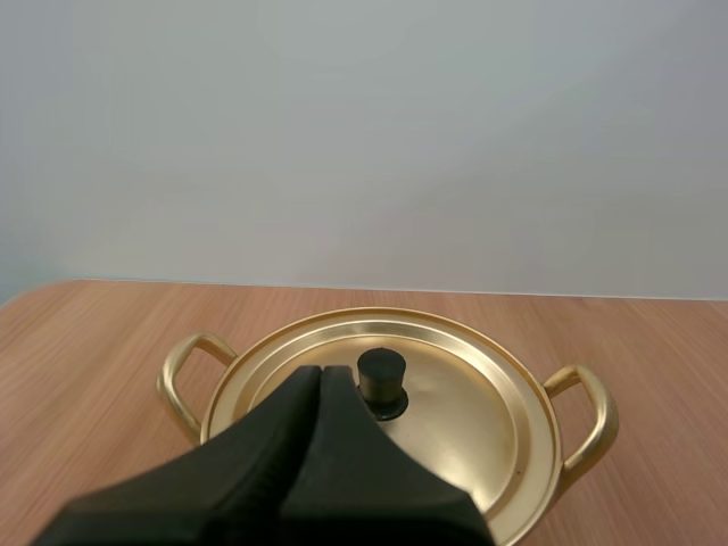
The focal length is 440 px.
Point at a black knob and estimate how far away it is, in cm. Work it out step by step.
Pixel: (382, 366)
Edges: (380, 348), (385, 420)
Apparent size = sqrt((385 - 380)^2 + (420 - 348)^2) = 72 px
Actual size ≈ 3.3 cm
Distance = focal length * actual size / apparent size = 440 * 3.3 / 72 = 20.2 cm
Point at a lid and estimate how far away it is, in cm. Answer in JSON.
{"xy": [476, 423], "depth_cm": 21.2}
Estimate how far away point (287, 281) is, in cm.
44.7
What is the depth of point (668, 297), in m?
0.446
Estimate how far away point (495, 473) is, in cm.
18.7
